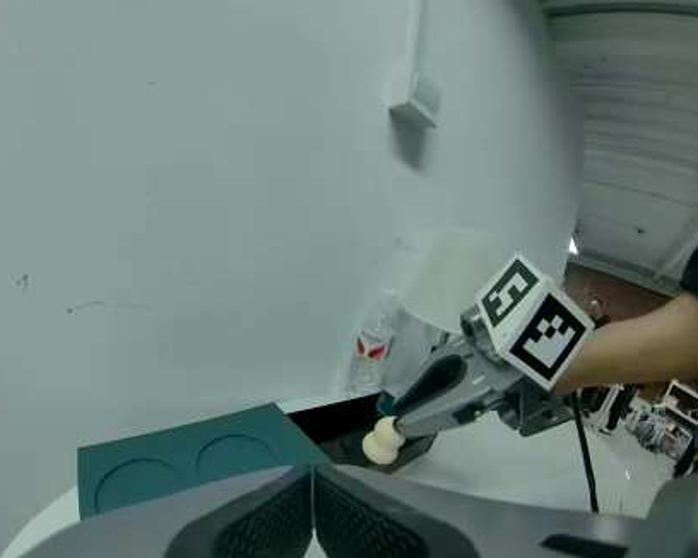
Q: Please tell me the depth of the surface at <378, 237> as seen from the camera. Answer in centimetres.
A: roughly 47.3 centimetres
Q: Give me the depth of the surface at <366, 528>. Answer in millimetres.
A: roughly 54 millimetres
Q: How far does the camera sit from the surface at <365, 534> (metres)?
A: roughly 0.054 metres
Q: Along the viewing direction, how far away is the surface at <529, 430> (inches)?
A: roughly 8.3 inches
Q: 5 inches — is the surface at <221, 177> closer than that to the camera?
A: no
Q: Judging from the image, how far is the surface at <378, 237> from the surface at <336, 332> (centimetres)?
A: roughly 18.7 centimetres
